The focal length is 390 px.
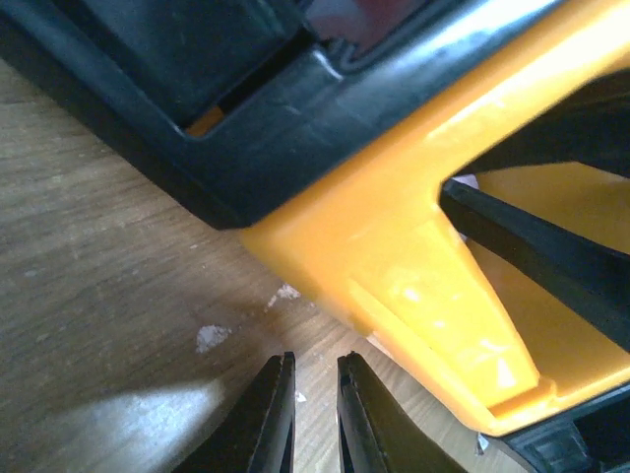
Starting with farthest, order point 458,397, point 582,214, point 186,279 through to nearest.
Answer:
point 582,214 → point 458,397 → point 186,279

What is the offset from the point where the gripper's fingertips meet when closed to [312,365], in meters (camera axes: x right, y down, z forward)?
(-0.001, 0.001, 0.014)

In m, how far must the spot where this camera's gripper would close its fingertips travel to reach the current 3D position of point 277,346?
0.013

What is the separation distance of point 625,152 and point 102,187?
9.1 centimetres

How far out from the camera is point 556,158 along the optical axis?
2.90 inches

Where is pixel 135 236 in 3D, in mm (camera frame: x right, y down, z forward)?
(-34, -1, 74)

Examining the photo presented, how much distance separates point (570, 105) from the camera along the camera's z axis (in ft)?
0.223

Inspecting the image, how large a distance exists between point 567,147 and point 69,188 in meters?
0.090

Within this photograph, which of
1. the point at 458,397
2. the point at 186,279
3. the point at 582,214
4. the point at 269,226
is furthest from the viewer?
the point at 582,214

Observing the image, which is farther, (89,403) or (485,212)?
(485,212)

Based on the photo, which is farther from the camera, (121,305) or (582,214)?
(582,214)

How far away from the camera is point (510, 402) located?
0.116 metres

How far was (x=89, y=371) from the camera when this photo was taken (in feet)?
0.223

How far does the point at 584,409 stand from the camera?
0.403ft

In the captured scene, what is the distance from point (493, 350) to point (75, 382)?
3.56 inches

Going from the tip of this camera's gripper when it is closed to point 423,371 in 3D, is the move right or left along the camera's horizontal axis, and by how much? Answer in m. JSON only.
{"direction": "right", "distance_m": 0.025}

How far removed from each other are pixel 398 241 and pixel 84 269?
2.14 inches

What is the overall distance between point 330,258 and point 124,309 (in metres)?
0.042

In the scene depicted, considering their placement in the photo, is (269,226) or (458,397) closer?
(269,226)

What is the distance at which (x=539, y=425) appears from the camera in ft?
0.416

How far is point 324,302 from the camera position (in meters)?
0.068

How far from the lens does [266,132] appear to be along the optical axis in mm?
46

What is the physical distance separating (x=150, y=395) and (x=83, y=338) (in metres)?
0.018

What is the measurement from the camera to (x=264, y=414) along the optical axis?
6.5cm

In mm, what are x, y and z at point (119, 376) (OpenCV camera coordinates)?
(-36, 25, 72)

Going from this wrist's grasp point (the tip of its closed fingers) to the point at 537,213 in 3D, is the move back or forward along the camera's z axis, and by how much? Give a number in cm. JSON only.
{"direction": "forward", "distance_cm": 5.4}

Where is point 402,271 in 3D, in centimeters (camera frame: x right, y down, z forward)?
(1.5, 0.5, 6.6)
